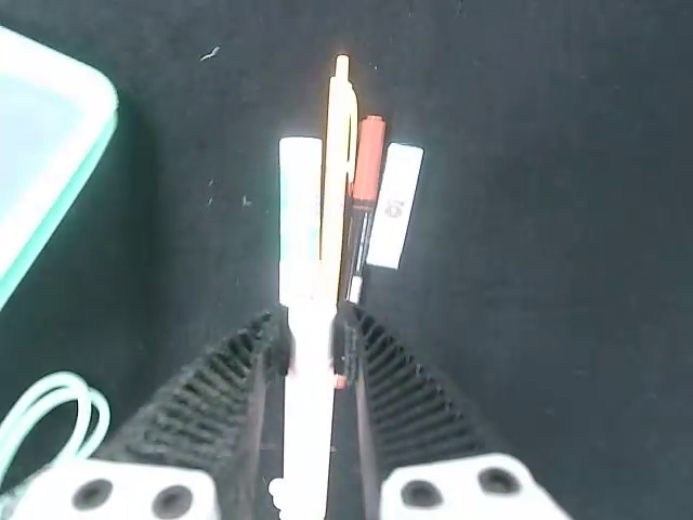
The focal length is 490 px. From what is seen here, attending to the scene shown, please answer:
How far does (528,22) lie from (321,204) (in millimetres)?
137

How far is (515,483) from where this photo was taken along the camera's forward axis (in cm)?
7.6

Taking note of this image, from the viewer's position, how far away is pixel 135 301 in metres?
0.26

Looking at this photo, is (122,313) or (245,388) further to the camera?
(122,313)

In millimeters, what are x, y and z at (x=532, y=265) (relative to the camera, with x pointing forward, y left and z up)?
(265, -103, -6)

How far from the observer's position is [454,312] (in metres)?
0.27

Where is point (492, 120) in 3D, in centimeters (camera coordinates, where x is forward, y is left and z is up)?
(25.3, -7.8, 6.8)

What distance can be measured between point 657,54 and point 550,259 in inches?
4.59

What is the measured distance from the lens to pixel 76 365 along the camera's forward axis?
25.9 centimetres

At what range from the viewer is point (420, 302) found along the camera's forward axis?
0.868ft

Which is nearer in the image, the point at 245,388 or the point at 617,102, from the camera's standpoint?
the point at 245,388

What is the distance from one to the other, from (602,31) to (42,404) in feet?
1.14

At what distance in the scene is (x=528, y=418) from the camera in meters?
0.28

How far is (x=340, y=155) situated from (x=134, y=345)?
14.6cm

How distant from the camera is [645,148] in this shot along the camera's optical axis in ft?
0.85

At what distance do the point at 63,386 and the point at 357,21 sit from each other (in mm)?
240

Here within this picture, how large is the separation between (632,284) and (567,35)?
0.445 feet

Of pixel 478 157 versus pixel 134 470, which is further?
pixel 478 157

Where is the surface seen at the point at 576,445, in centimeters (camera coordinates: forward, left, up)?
(28.1, -13.4, -10.9)

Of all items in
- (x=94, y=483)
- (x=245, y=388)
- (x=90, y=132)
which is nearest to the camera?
(x=94, y=483)

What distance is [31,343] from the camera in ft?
0.84

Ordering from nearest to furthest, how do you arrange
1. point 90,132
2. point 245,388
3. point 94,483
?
point 94,483
point 245,388
point 90,132

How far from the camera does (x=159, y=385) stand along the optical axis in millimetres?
264
